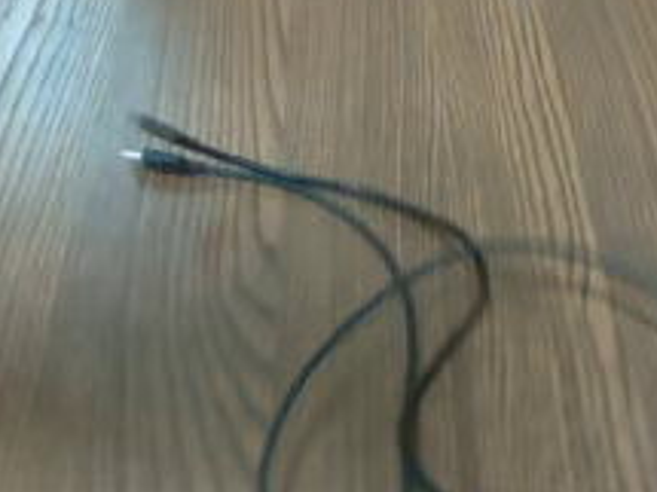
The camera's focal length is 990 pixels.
**Question:** From the camera, how far is point (56, 163)? I need it in cm. Reply in plain English.
**Answer:** Depth: 59.6 centimeters.

**Question:** What's the distance between point (230, 334) and point (621, 313)? I need it in cm. Reply in plain English.
**Answer:** Best guess: 18.8 centimeters.

**Question:** Guess how far point (178, 432) is from the lens. I need it in cm. Reply in plain English.
**Answer:** I'd estimate 47.2 centimeters.

**Question:** Which object lies further away from the lens, point (432, 453) or point (139, 276)? Reply in plain English.
**Answer:** Looks like point (139, 276).

**Question:** I need to know: is point (640, 432) over 71 centimeters from the camera? Answer yes or no.
**Answer:** no

**Question:** Tell me if point (621, 313) is beyond 120 centimeters from the camera. Answer yes or no.
**Answer:** no

**Question:** So is point (230, 334) further from the camera than 34 centimeters, would you say? Answer yes or no.
**Answer:** yes

**Question:** Checking: how far is point (640, 432) from point (139, 276)? I need it in cm. Reply in plain English.
**Answer:** 26.0 centimeters

